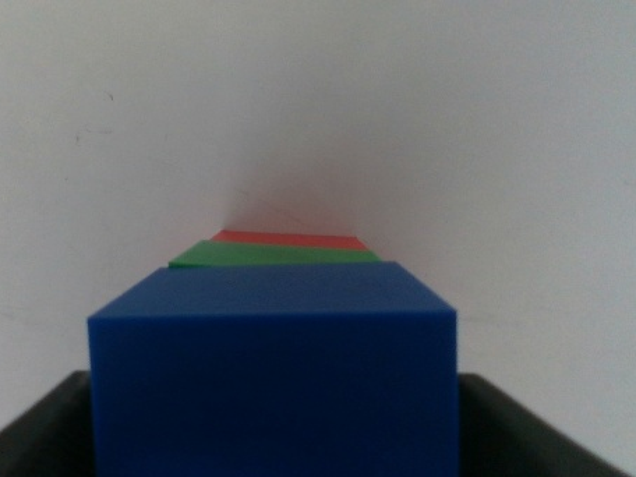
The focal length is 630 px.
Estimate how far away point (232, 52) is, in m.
0.224
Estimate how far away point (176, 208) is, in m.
0.227
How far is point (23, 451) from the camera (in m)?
0.087
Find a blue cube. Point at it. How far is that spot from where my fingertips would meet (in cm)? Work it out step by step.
Where the fingertips would meet: pixel (265, 424), depth ~ 11.9 cm
Blue cube: pixel (274, 368), depth ~ 8.9 cm
Ahead = object depth - fingertip depth = 8.9 - 11.9 = -3.0 cm
Right of the fingertips ~ -0.1 cm
Down from the fingertips ~ -1.6 cm
Straight-line distance = sqrt(ahead**2 + right**2 + down**2) = sqrt((-3.0)**2 + (-0.1)**2 + (-1.6)**2) = 3.4 cm
